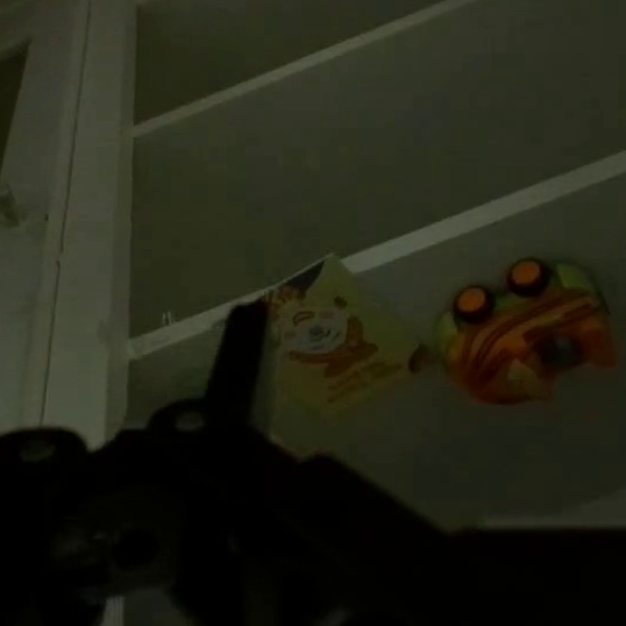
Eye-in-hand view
Q1. Distance from the printed card at pixel column 339, row 340 to the car at pixel column 525, row 333, in inches?
A1. 5.3 inches

Q2. Okay, and how long is the car at pixel column 525, row 333, in inches?
A2. 4.7 inches

Q3. Does the car at pixel column 525, row 333 measure less than 6.7 inches from side to side? Yes or no?
A3. yes

